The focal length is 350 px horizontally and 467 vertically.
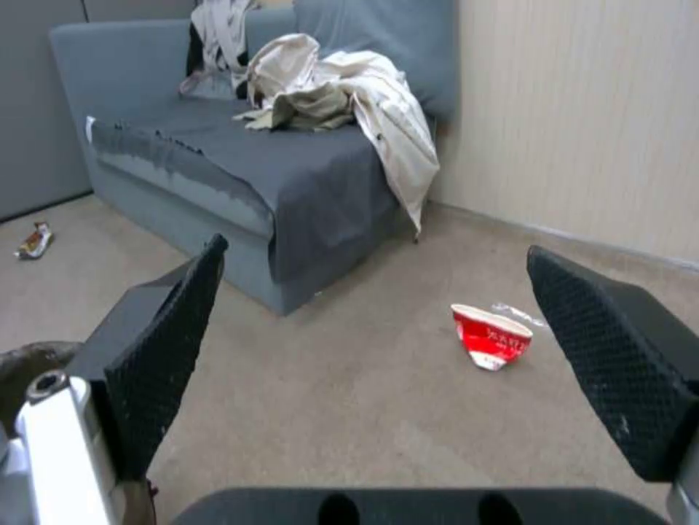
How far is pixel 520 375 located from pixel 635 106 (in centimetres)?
67.6

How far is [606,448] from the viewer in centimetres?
57.9

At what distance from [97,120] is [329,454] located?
1.334 metres

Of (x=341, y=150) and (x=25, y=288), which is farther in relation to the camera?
(x=25, y=288)

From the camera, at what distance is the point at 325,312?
2.968ft

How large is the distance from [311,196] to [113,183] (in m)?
1.099

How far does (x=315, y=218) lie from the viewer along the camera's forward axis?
32.57 inches

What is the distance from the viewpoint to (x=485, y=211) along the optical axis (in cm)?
127.1

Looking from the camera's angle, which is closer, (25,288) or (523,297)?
(523,297)

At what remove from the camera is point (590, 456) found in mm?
566

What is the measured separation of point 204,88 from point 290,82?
62.6 cm

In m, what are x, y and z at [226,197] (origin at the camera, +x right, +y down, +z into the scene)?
(-0.298, -0.121, 0.851)

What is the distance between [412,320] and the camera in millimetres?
863

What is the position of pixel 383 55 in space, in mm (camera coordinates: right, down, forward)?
(106, -508, 1148)

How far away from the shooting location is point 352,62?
1.122m

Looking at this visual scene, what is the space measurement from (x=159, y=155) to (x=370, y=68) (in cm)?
66.1

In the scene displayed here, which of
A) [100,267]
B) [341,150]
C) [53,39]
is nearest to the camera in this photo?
[341,150]

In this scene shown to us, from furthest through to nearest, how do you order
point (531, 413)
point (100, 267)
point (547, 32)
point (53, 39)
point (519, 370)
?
1. point (53, 39)
2. point (100, 267)
3. point (547, 32)
4. point (519, 370)
5. point (531, 413)

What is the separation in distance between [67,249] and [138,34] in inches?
31.12

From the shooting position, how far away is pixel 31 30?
4.730ft

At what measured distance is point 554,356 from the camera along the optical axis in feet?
2.428

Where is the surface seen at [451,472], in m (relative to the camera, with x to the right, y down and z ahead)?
(0.159, 0.246, 0.562)

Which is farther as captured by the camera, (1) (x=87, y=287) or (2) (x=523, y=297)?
(1) (x=87, y=287)
